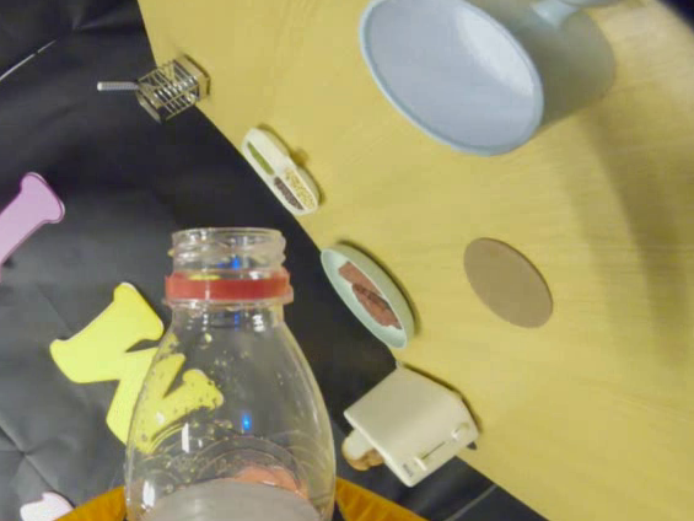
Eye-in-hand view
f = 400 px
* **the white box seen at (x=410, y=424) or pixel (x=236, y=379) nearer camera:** Pixel (x=236, y=379)
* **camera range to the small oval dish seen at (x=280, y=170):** 60.7 centimetres
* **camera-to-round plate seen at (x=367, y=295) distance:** 62.8 centimetres
